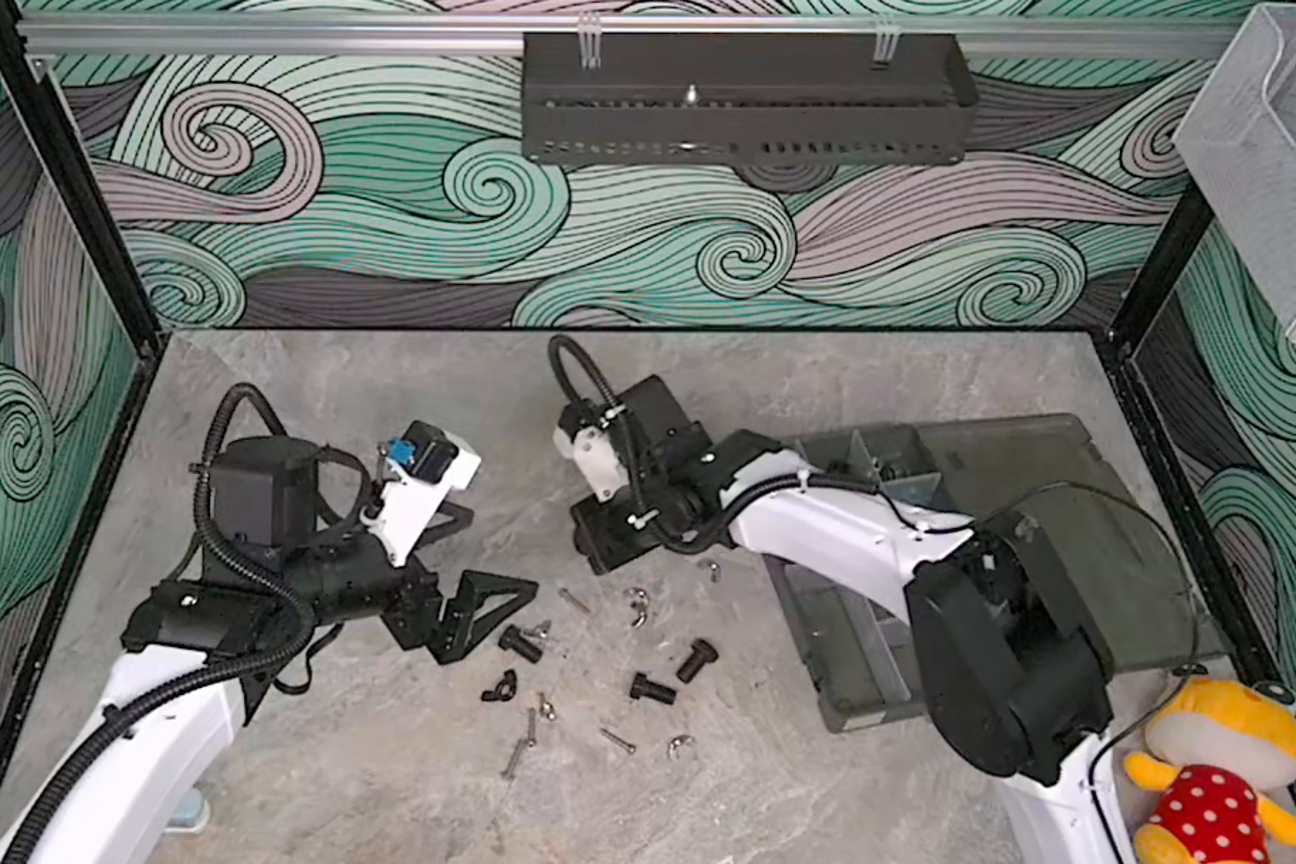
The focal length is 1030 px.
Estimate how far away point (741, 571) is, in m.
1.03
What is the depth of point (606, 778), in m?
0.89
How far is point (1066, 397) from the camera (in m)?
1.19
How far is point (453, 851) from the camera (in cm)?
85.4
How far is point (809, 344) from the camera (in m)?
1.24
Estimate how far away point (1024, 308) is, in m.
1.26
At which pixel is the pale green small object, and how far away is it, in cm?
(188, 817), 84.2 cm
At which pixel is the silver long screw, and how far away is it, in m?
(533, 714), 0.929 m
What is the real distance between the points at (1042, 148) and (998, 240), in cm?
12.0
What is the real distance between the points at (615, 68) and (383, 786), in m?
0.68
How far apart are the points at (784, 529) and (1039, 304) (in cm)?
73.5
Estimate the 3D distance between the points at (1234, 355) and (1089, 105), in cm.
30.5
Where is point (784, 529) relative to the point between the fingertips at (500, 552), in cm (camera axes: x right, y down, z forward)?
19.7, -2.8, -9.5
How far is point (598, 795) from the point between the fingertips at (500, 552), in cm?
25.7
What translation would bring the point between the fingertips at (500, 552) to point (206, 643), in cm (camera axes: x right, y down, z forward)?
-14.0, 2.0, -22.3
